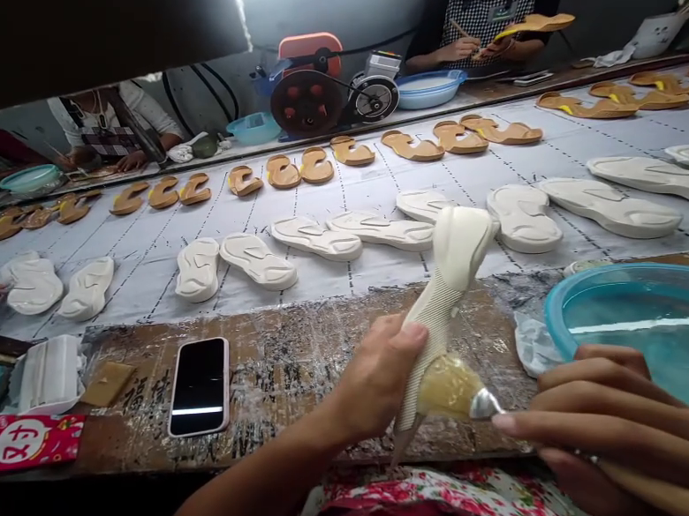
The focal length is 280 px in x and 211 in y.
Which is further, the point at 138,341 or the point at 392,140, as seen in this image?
the point at 392,140

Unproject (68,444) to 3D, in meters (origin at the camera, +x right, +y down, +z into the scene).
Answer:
(-0.351, 0.316, 0.298)

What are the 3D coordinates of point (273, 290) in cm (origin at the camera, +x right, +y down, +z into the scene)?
(-13.4, 8.2, 51.0)

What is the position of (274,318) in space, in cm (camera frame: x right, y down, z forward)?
(-11.1, 12.6, 42.6)

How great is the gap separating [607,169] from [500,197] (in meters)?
0.221

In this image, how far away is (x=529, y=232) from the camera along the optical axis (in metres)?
0.520

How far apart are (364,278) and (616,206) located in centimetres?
44.8

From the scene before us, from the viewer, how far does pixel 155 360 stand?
39.3cm

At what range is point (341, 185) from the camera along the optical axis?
0.782 meters

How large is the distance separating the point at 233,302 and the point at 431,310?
0.412 metres

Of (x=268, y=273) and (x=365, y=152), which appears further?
(x=365, y=152)

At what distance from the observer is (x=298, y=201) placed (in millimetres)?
751

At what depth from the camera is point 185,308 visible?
0.505m

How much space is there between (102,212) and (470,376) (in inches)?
45.99

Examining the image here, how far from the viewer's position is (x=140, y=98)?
105.4 cm

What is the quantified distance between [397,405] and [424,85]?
48.67 inches

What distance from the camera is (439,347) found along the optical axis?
7.09 inches

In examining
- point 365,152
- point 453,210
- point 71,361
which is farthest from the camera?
point 365,152

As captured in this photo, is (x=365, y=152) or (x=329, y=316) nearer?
(x=329, y=316)

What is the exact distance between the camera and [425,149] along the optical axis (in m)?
0.860

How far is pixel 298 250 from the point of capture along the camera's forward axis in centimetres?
58.7

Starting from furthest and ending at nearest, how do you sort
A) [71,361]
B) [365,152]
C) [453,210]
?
[365,152]
[71,361]
[453,210]

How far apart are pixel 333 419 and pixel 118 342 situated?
0.456 metres
